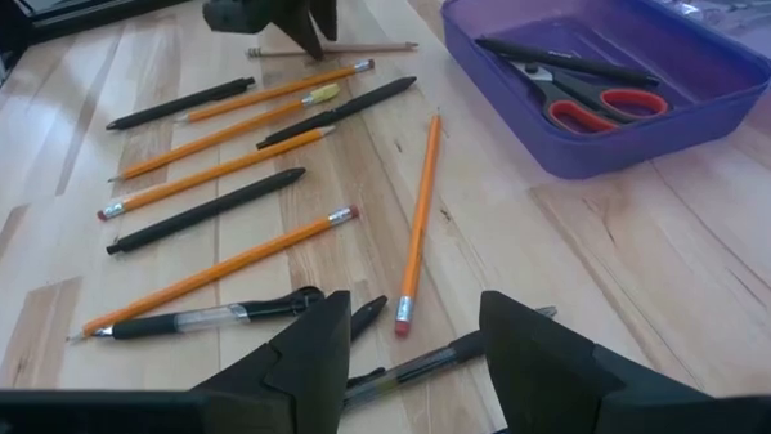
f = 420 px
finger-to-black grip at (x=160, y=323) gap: 18 centimetres
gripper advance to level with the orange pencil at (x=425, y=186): 17 centimetres
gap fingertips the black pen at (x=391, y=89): 28 centimetres
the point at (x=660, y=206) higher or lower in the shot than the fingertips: higher
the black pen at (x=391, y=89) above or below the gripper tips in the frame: above
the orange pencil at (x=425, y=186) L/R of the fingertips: right
